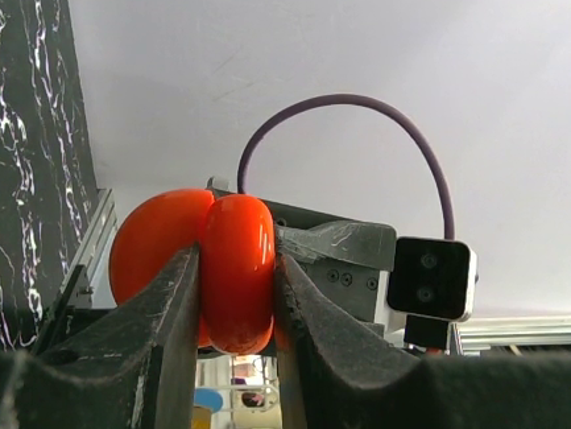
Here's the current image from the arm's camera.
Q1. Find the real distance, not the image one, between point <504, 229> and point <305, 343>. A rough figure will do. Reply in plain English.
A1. From point <504, 229> to point <305, 343> it is 35 inches.

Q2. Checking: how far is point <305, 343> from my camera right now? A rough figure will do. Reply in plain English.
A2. Seen from the camera, point <305, 343> lies at a depth of 3 inches.

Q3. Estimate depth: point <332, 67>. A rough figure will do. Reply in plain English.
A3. The range from the camera to point <332, 67> is 29 inches.

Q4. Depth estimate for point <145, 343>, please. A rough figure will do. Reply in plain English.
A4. The estimated depth of point <145, 343> from the camera is 3 inches.

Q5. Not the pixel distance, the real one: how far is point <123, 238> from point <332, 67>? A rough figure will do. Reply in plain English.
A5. Between point <123, 238> and point <332, 67>, the distance is 24 inches.

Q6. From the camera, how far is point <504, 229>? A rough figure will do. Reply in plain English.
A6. By my estimate, point <504, 229> is 35 inches from the camera.

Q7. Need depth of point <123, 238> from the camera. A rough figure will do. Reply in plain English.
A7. Point <123, 238> is at a depth of 6 inches.

